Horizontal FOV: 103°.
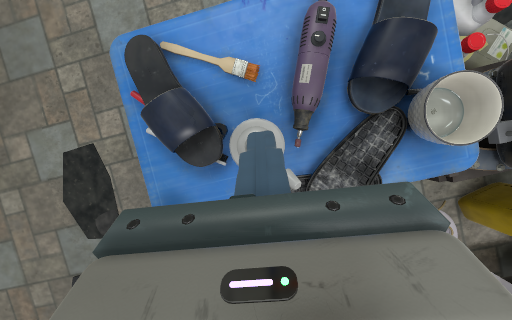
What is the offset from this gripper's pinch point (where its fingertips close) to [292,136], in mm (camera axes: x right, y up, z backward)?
(61, 29, -210)

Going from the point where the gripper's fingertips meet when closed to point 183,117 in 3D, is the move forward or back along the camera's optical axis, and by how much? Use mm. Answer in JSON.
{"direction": "forward", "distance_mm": 158}

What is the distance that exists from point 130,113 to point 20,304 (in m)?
1.38

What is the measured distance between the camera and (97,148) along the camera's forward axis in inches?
36.56

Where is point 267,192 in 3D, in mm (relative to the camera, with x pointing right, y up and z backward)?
(6, -16, -99)

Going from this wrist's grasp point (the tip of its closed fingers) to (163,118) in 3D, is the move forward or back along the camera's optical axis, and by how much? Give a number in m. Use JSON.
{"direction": "forward", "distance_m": 0.156}

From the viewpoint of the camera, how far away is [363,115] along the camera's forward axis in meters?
0.36

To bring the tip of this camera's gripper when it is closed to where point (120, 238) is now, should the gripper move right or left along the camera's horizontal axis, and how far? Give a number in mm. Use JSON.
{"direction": "left", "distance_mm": 51}

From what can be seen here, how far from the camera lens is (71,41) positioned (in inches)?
35.38

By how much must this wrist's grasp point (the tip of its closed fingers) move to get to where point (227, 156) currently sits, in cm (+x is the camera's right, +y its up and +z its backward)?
(-5.7, -0.7, -21.3)

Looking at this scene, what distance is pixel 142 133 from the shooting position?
0.39 metres

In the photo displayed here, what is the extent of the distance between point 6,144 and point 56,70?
42.7 centimetres

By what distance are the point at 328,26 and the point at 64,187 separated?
1.23 meters

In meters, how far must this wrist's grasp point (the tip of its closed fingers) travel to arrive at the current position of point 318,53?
0.23

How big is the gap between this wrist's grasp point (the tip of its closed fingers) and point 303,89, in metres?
0.20

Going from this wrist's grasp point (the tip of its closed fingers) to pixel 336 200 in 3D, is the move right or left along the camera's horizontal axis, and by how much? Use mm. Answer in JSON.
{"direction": "right", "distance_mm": 23}

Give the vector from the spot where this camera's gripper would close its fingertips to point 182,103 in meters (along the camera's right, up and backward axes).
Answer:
(-0.119, 0.074, -0.158)

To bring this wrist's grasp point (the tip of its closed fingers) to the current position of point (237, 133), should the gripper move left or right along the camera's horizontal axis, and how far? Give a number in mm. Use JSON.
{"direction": "left", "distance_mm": 24}

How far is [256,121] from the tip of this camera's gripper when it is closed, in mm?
62

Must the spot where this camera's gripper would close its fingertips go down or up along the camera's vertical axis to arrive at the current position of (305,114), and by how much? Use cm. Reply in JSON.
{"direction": "up", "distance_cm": 5.9}
